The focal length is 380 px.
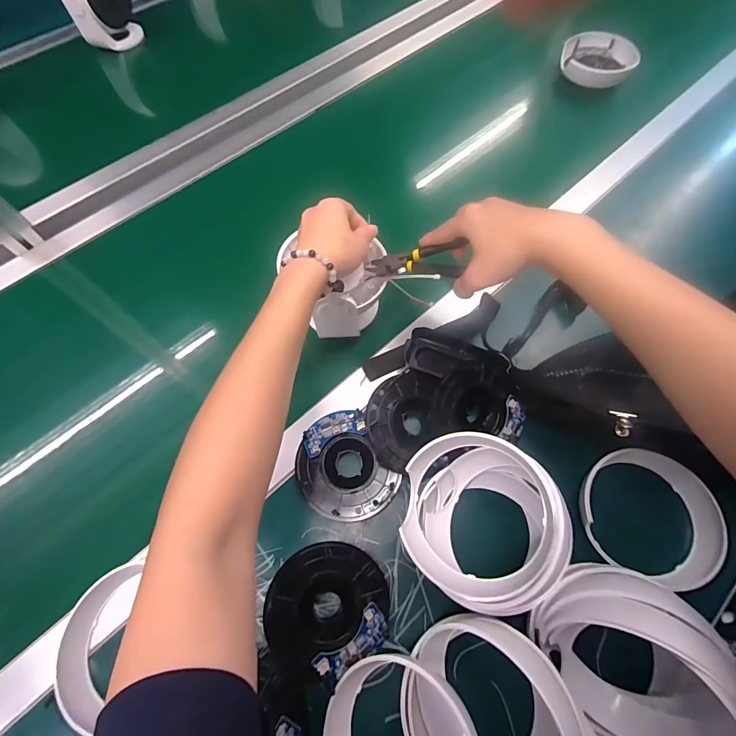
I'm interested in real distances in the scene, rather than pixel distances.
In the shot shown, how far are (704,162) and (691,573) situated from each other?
1.289 metres

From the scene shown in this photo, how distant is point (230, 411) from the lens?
0.768ft

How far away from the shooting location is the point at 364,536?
1.169 ft

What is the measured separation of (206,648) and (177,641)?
0.045 ft

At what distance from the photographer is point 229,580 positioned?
198 mm

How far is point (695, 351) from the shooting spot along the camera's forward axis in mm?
219

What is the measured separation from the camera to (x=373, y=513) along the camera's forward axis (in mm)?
361

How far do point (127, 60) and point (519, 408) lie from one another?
97.1 cm

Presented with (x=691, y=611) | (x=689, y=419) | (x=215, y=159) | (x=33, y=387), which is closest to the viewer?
(x=689, y=419)

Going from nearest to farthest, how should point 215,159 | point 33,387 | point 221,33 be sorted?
1. point 215,159
2. point 33,387
3. point 221,33

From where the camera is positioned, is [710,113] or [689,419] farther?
[710,113]

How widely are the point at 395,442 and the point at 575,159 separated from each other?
1329 mm

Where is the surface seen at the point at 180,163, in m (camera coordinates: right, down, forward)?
(-0.318, -0.347, 0.639)

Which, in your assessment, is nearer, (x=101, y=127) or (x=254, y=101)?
(x=254, y=101)

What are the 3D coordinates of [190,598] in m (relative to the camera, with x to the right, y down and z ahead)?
(-0.087, 0.113, 0.184)

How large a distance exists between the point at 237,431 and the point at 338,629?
0.210 m

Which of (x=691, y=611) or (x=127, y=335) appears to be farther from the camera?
(x=127, y=335)

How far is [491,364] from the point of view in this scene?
15.34 inches

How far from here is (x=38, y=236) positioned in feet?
1.696

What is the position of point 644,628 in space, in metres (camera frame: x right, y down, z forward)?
(0.183, 0.173, 0.250)

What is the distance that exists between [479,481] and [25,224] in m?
0.661

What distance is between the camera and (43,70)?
2.247ft

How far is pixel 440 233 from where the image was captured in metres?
0.346
